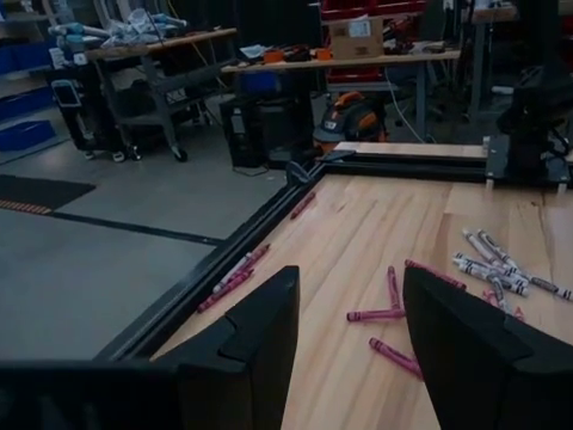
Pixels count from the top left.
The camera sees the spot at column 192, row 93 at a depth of 12.9 feet.
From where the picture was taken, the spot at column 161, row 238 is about 8.1 feet away.
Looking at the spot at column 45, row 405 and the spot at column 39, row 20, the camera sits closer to the spot at column 45, row 405.
